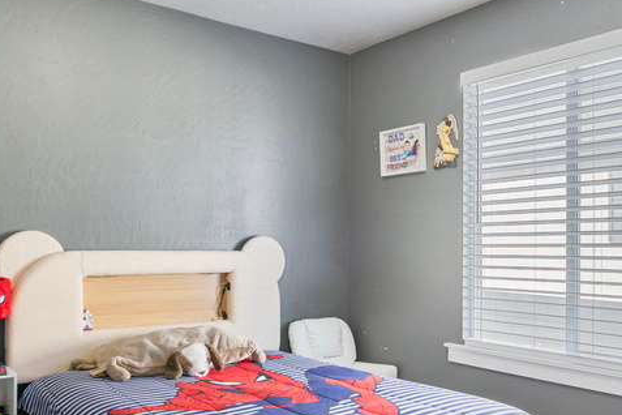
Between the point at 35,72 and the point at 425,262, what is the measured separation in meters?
2.42

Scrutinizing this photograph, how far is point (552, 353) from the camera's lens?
3.10m

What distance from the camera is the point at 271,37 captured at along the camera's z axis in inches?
162

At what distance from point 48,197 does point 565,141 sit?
264 centimetres

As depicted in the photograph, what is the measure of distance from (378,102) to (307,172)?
2.22 ft

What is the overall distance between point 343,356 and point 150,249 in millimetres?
1492

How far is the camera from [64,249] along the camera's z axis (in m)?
3.22

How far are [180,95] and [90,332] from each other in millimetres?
1439

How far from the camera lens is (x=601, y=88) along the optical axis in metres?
2.97

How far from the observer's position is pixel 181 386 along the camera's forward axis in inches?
106

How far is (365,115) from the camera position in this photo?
4.31 metres

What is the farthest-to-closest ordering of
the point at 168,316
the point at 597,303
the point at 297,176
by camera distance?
1. the point at 297,176
2. the point at 168,316
3. the point at 597,303

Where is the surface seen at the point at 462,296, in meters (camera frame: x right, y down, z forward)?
(0.88, 0.52, 3.56)

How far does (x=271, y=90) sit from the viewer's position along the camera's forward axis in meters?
4.09

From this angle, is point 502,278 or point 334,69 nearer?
point 502,278

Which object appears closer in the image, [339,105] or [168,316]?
[168,316]

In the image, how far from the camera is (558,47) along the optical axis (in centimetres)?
313

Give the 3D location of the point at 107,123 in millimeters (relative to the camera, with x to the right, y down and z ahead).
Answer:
(-1106, -452, 3420)

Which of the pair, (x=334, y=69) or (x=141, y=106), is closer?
(x=141, y=106)

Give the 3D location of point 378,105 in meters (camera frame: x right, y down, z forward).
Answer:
(0.46, -0.68, 4.21)

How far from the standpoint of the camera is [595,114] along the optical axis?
2975mm

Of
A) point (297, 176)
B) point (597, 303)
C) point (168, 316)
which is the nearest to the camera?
point (597, 303)

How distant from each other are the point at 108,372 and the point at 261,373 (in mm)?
704
